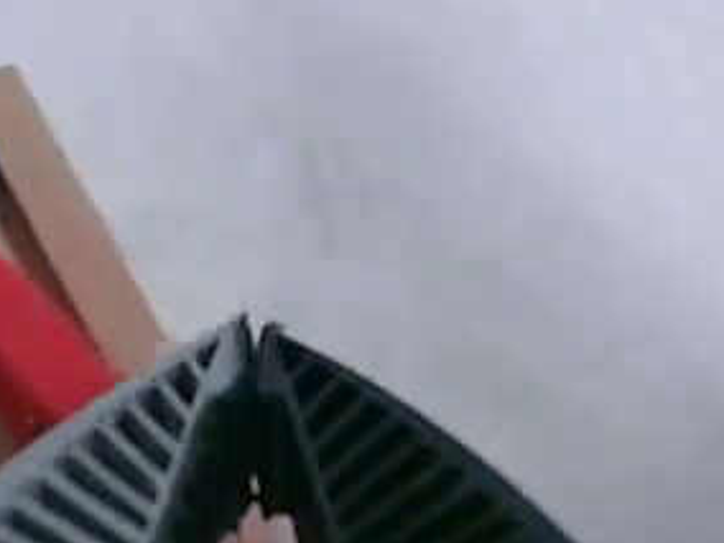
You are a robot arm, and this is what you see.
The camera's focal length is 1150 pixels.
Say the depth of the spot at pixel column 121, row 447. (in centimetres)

About 10.5 cm.

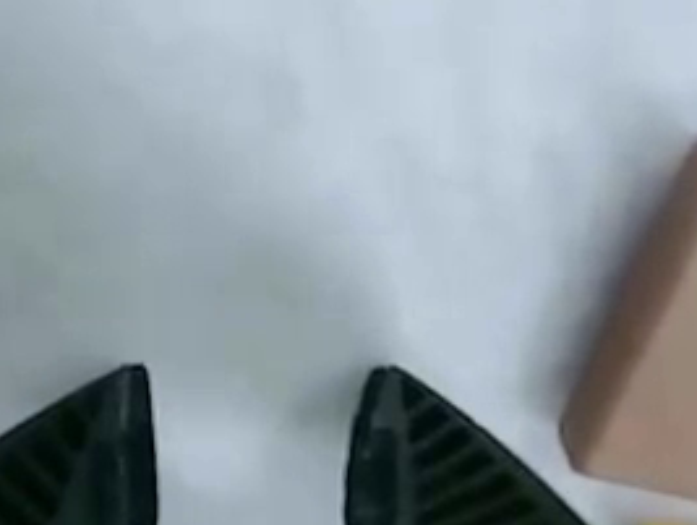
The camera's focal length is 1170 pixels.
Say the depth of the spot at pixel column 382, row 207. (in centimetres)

About 11.4 cm.

